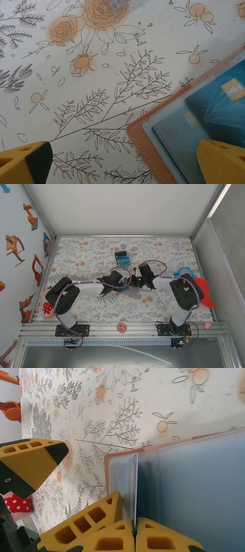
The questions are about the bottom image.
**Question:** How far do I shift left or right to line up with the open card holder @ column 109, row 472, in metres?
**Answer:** 0.026 metres to the left

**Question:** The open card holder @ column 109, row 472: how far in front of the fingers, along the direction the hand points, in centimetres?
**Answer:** About 8.0 centimetres

